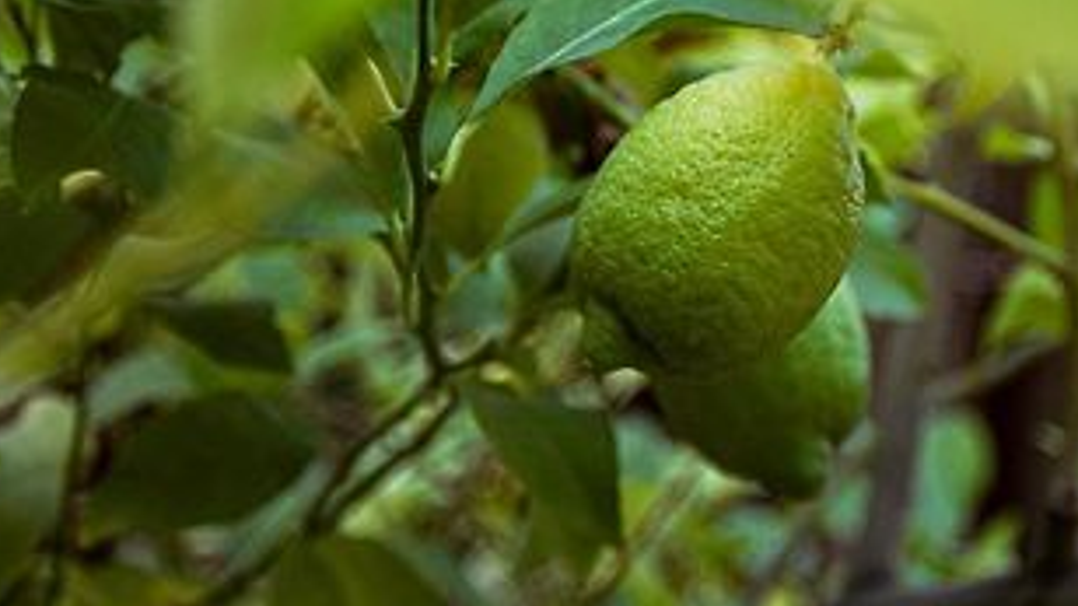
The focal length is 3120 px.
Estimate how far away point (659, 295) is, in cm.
71.2
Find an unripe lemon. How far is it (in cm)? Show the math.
Position in the image: (719, 222)
Edge pixels: (607, 366), (834, 75)
Apparent span = √((834 − 607)² + (366 − 75)²) = 369 px
Actual span ≈ 8.3 cm
Depth = focal length × actual span ÷ apparent span = 3120 × 8.3 ÷ 369 = 70.2 cm
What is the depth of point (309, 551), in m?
1.011
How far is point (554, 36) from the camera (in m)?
0.717
